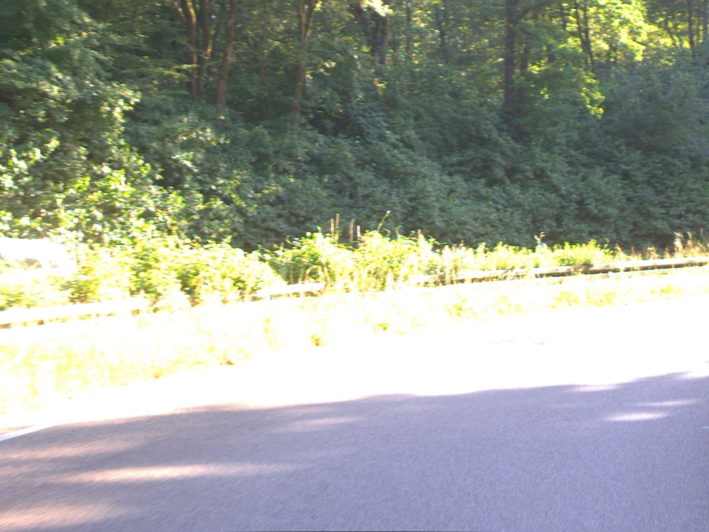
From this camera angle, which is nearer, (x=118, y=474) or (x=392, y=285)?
(x=118, y=474)

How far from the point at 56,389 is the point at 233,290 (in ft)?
17.9

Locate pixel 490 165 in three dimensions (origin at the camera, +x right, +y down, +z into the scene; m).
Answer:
(4.37, -3.21, 48.88)

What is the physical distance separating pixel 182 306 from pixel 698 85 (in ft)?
127

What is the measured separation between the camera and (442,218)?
4384cm

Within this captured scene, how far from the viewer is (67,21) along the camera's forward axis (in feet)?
115

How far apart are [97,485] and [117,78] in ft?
86.6

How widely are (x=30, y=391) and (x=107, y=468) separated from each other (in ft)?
10.4

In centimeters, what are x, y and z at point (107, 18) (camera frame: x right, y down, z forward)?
(-633, -629, 3890)

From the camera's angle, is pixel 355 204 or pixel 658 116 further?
pixel 658 116

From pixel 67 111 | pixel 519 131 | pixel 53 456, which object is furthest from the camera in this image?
pixel 519 131

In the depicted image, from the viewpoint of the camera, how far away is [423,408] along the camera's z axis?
44.0 feet

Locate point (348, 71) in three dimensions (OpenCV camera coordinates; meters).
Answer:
(-0.16, -5.76, 45.19)

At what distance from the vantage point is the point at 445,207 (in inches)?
1738

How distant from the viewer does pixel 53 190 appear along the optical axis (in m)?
32.5

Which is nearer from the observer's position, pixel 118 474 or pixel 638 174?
pixel 118 474

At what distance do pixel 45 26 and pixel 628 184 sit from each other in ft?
74.7

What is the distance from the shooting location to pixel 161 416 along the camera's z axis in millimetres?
12126

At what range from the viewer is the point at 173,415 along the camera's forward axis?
1223 cm

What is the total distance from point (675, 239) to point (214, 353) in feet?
126

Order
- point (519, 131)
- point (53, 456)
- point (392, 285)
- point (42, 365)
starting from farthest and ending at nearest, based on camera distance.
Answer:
point (519, 131) > point (392, 285) > point (42, 365) > point (53, 456)

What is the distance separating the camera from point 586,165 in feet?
171

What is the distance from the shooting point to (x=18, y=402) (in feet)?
39.6
